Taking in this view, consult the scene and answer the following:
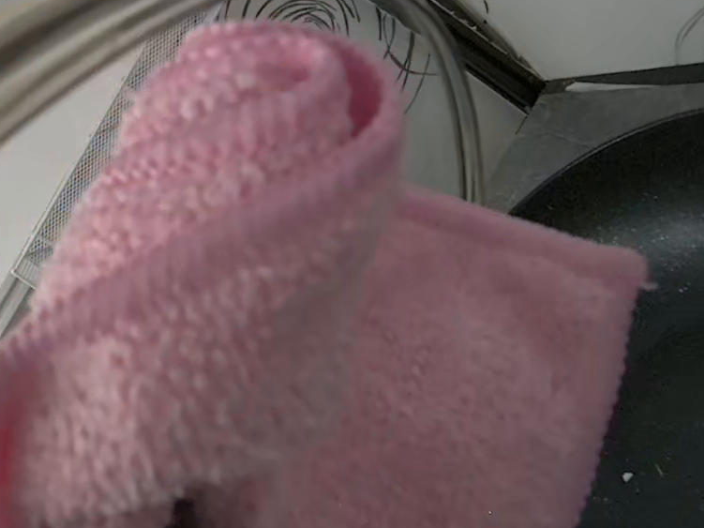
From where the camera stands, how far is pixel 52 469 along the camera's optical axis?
6.5cm

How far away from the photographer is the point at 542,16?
2.396 feet

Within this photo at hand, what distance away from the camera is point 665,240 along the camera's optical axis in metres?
0.529

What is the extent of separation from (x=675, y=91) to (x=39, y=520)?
663mm

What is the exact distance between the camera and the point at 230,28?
0.074 meters

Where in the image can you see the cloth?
(259, 340)

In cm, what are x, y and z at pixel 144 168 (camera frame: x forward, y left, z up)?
(6.7, 2.3, 1.0)

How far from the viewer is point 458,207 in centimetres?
12.1

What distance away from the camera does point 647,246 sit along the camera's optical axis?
0.536 meters

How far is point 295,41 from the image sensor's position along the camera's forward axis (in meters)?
0.075

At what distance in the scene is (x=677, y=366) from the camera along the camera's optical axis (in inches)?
20.05

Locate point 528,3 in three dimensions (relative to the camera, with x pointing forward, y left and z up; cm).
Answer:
(72.4, -16.9, 25.3)
